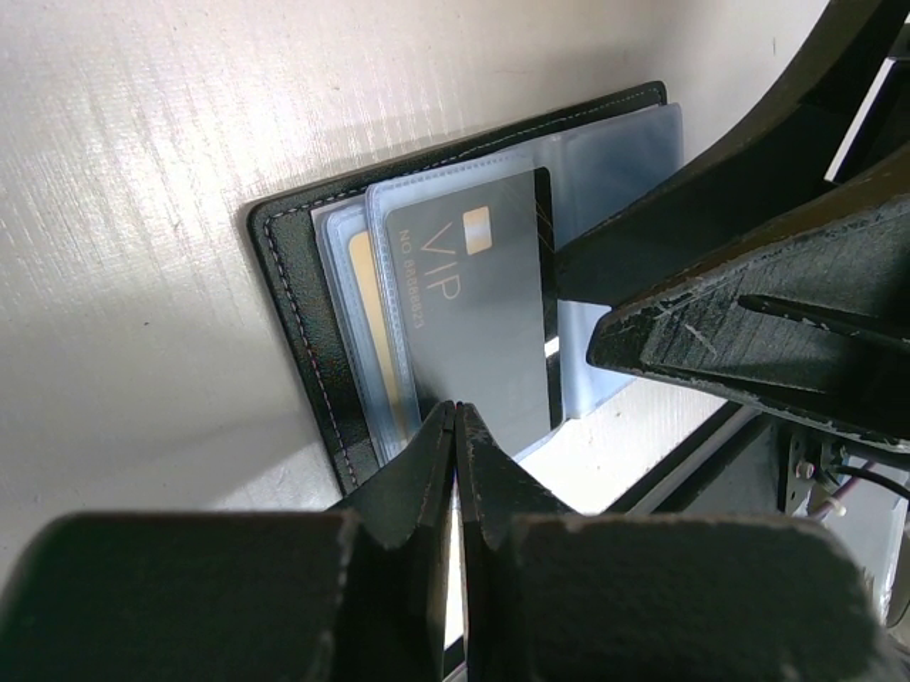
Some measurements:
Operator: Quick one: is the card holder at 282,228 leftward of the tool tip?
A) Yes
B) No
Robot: A
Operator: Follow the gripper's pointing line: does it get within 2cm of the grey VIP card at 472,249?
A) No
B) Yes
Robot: A
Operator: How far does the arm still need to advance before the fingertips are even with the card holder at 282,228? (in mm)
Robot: 13mm
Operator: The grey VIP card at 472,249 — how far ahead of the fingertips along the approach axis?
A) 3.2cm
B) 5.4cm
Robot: A
